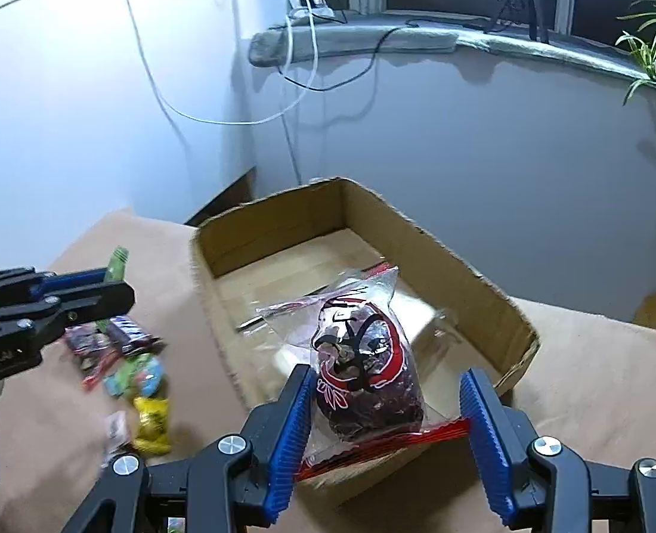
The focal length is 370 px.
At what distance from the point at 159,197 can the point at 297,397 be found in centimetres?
64.0

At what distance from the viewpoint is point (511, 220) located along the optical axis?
651 millimetres

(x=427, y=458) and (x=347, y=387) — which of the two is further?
(x=427, y=458)

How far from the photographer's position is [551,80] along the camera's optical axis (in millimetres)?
463

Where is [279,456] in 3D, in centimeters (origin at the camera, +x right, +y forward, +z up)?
(-1.2, 7.7, -4.4)

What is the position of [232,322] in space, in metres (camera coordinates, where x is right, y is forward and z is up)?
(-0.084, 0.310, -0.047)

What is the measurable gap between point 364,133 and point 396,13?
0.857m

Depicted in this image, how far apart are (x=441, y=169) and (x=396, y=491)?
59.6 centimetres

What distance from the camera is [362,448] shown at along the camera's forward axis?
0.102 metres

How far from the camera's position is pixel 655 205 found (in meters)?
0.473

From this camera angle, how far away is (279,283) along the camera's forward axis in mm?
340

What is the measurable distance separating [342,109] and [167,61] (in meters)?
0.357

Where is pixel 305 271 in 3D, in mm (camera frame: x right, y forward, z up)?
(-21, 349, -5)

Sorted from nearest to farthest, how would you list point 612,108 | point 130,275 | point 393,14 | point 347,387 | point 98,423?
point 347,387 < point 98,423 < point 130,275 < point 612,108 < point 393,14

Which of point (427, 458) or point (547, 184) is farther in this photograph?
point (547, 184)

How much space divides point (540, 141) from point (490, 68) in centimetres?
15.6

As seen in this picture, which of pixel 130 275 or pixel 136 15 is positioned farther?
pixel 136 15

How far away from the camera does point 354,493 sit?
17.4cm

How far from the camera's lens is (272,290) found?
1.098 ft

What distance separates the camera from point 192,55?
588 mm

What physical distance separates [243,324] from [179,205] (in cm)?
47.6

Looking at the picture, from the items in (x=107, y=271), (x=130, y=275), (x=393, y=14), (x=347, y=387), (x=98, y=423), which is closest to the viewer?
(x=347, y=387)

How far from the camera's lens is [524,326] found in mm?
207
